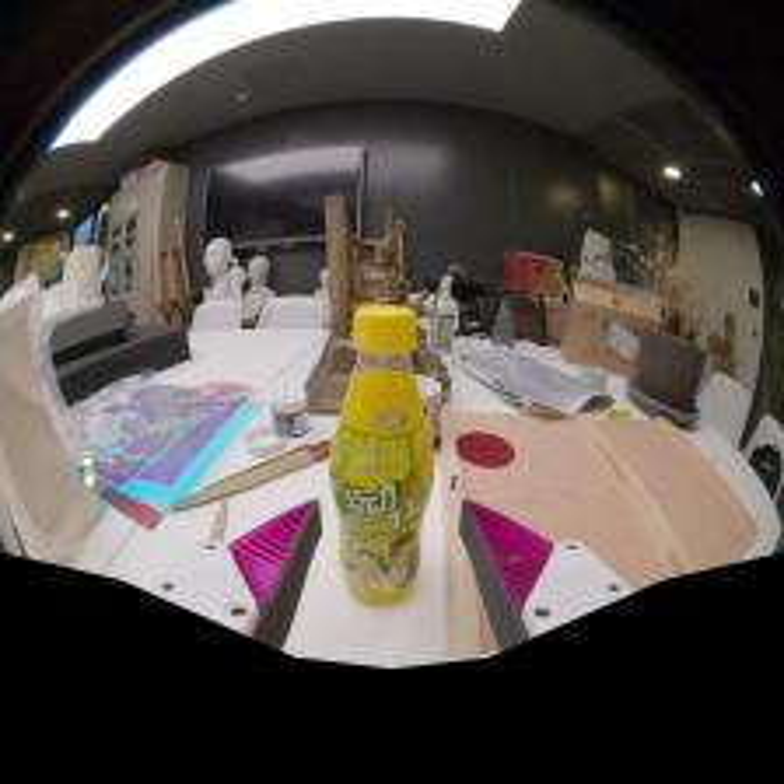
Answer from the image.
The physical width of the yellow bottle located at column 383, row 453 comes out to 2.2 inches.
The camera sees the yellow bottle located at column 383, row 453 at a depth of 5.9 inches.
